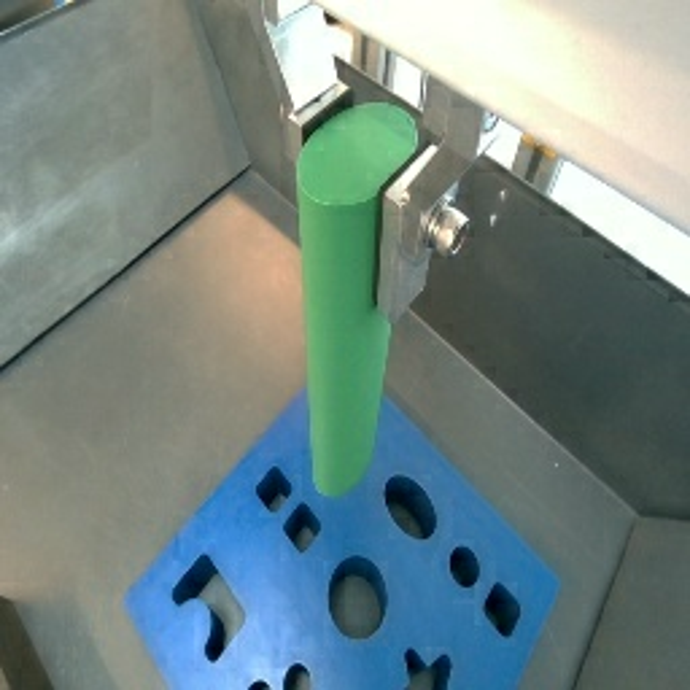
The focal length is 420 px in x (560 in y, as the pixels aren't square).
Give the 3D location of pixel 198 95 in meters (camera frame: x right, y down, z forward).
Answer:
(-0.171, -0.230, 0.514)

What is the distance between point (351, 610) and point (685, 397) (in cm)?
29.5

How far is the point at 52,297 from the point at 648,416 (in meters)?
0.58

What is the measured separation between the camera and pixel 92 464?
1.292ft

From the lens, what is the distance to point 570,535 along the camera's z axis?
37.8 centimetres

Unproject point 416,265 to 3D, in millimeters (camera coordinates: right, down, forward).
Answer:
(24, -18, 125)

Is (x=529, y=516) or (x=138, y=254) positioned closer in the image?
(x=529, y=516)

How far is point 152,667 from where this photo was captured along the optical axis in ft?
1.07

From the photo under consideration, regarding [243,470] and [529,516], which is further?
[529,516]

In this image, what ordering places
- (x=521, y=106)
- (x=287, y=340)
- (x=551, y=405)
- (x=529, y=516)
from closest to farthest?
(x=521, y=106)
(x=529, y=516)
(x=551, y=405)
(x=287, y=340)

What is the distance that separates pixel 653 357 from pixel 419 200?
0.33 m

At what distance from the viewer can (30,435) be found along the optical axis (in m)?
0.40

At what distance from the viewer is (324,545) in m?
0.32

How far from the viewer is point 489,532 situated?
32.8cm

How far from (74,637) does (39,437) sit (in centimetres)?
15.1

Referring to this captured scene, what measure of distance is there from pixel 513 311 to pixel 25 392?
490 millimetres

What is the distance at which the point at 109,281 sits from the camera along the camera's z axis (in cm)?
48.8

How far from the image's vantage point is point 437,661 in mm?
299

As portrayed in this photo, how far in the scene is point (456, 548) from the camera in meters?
0.33

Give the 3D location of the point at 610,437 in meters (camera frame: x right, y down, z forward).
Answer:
(0.249, 0.064, 0.380)

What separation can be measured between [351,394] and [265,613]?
0.640ft

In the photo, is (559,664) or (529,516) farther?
(529,516)

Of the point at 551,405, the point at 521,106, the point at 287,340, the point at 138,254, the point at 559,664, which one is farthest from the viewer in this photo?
the point at 138,254
